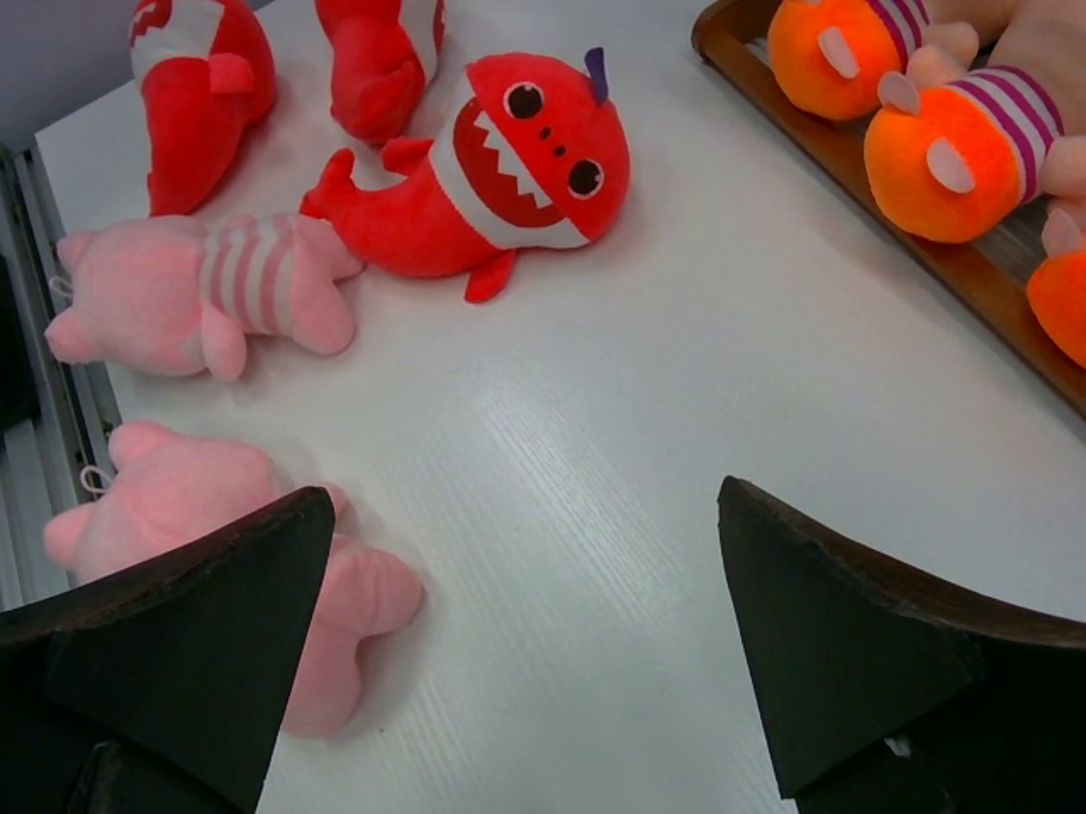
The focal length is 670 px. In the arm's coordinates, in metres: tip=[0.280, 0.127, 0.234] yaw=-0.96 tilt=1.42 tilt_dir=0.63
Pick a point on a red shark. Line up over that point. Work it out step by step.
Red shark: at (526, 170)
Where the gripper would land: (607, 670)
Gap right in the image ≈ -0.026 m
Gap up in the image ≈ 0.268 m
Image right, in the arm's axes = (cos(yaw), sin(yaw)) = (cos(-0.96), sin(-0.96)) = (0.574, -0.819)
Image up, in the arm's axes = (-sin(yaw), cos(yaw)) = (0.819, 0.574)
Move = gap right × image right + gap up × image up = -0.026 × (0.574, -0.819) + 0.268 × (0.819, 0.574) = (0.205, 0.175) m
Goal = tip + move = (0.280, 0.127) + (0.205, 0.175) = (0.485, 0.302) m
Distance to move = √(0.205² + 0.175²) = 0.270 m
Lined up to begin with (within 0.02 m)? 0.270 ≥ 0.02, so no
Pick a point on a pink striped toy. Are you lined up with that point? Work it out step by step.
Pink striped toy: at (172, 292)
Where the gripper would land: (607, 670)
Gap right in the image ≈ -0.252 m
Gap up in the image ≈ 0.219 m
Image right, in the arm's axes = (cos(yaw), sin(yaw)) = (cos(-0.96), sin(-0.96)) = (0.574, -0.819)
Image up, in the arm's axes = (-sin(yaw), cos(yaw)) = (0.819, 0.574)
Move = gap right × image right + gap up × image up = -0.252 × (0.574, -0.819) + 0.219 × (0.819, 0.574) = (0.035, 0.332) m
Goal = tip + move = (0.280, 0.127) + (0.035, 0.332) = (0.315, 0.459) m
Distance to move = √(0.035² + 0.332²) = 0.334 m
Lined up (within 0.02 m)? 0.334 ≥ 0.02, so no
